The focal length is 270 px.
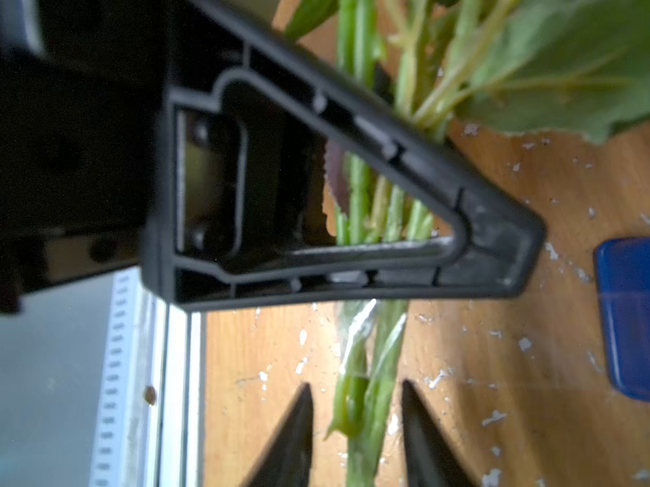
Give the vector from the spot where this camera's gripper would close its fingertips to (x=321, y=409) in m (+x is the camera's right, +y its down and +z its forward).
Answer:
(-0.011, 0.047, 0.077)

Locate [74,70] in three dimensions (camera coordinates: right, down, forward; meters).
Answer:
(-0.042, -0.027, 0.050)

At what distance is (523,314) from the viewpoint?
0.420ft

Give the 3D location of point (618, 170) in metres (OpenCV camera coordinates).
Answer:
(0.143, -0.033, 0.120)

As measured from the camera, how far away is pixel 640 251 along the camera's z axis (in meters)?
0.105

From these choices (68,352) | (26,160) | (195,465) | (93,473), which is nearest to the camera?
(26,160)

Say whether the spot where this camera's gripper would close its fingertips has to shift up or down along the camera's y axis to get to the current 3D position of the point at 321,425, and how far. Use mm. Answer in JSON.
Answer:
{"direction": "down", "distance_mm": 54}

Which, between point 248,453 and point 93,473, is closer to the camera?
point 248,453

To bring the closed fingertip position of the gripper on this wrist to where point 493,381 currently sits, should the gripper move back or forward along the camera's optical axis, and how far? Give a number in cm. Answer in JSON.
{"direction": "forward", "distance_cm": 3.4}

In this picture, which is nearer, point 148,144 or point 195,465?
point 148,144

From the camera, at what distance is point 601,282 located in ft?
0.374

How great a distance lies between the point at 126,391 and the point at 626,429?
1.173ft

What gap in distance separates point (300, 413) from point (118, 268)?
0.197 ft

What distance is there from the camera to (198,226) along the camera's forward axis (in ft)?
0.217

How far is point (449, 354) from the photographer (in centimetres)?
14.1

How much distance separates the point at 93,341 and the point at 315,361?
28.2 centimetres

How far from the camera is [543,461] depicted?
0.373 ft

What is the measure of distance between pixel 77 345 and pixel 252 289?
383mm

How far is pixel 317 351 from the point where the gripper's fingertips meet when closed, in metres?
0.089

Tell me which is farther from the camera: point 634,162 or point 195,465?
point 195,465

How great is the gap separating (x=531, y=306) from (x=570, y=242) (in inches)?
1.37

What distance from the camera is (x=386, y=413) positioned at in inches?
3.25

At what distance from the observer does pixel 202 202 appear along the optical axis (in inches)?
2.59

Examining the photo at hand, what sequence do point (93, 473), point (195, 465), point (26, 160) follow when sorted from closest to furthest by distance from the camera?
1. point (26, 160)
2. point (195, 465)
3. point (93, 473)

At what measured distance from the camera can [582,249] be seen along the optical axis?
12.1 cm

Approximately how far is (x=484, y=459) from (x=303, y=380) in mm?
107

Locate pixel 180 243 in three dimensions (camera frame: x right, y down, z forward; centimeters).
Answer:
(-3.2, 0.0, 6.5)
